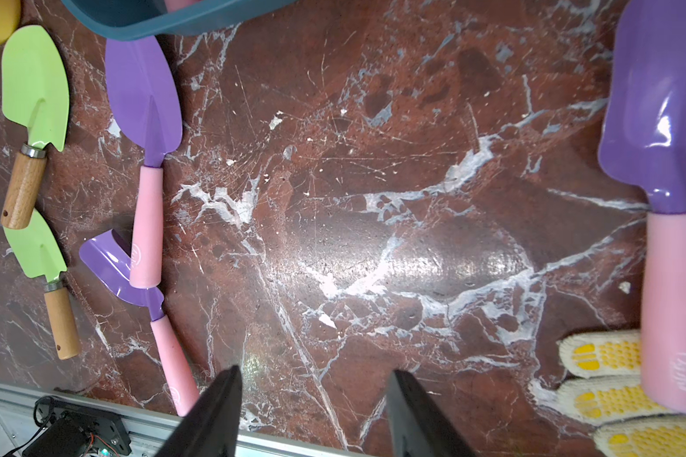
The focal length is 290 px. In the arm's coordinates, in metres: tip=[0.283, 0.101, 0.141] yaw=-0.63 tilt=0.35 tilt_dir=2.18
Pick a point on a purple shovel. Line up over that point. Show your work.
Purple shovel: at (658, 97)
Where the gripper would land: (375, 223)
Error right in the image ≈ 0.127 m
Error up in the image ≈ 0.082 m
Image right, in the arm's axes = (cos(yaw), sin(yaw)) = (cos(-0.63), sin(-0.63)) = (0.808, -0.589)
Image up, in the arm's axes = (-sin(yaw), cos(yaw)) = (0.589, 0.808)
Move = error right × image right + error up × image up = 0.127 × (0.808, -0.589) + 0.082 × (0.589, 0.808) = (0.151, -0.009) m
Goal = tip + move = (0.283, 0.101) + (0.151, -0.009) = (0.434, 0.092) m
Length of the move = √(0.151² + (-0.009)²) = 0.151 m
Lined up before moving (within 0.02 m)? 0.151 ≥ 0.02, so no
